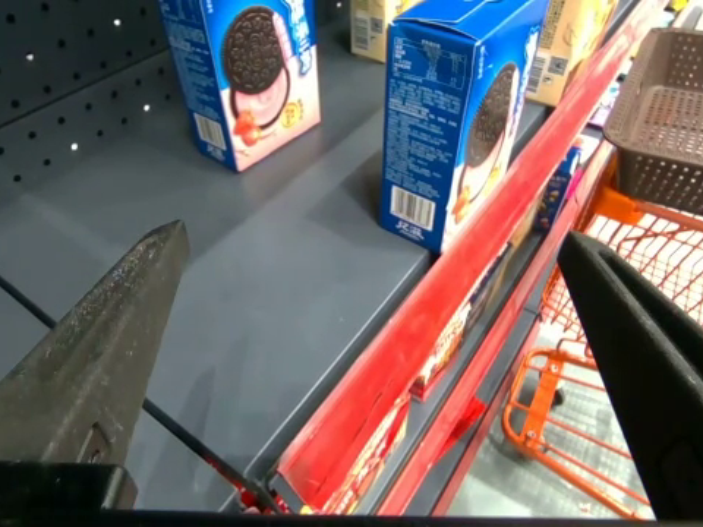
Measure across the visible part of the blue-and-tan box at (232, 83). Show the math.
Real size ≈ 10.1 cm
Opposite edges: (182, 86), (317, 79)
Size in pixels = √((317 − 182)² + (86 − 79)²) = 135 px
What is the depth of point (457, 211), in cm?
29.3
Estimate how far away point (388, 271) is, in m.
0.290
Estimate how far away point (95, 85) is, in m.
0.363
